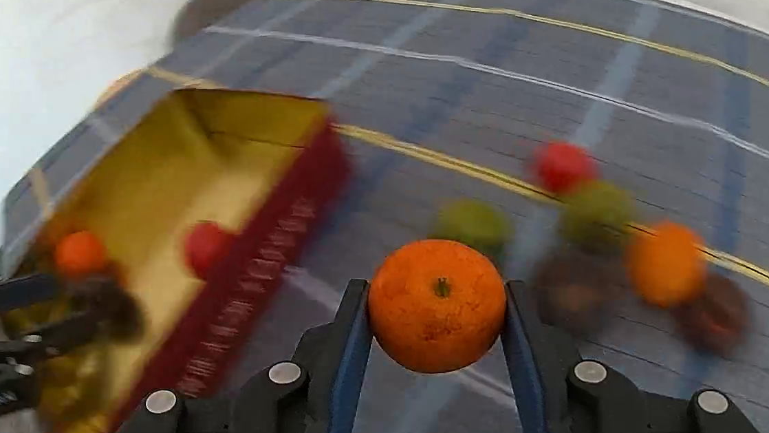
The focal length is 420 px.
Could you tell me whether the orange at (436, 292) would fit into a gap 10 mm wide? (Y/N) -> N.
Based on this photo, what's the distance between the orange at (436, 292) and the red tomato at (562, 165)? -> Approx. 137 mm.
What's the camera depth reading for the orange at (436, 292)? -> Approx. 101 mm.
How far away does the red tomato at (562, 165) sit from the point where this was shot? -> Approx. 215 mm.
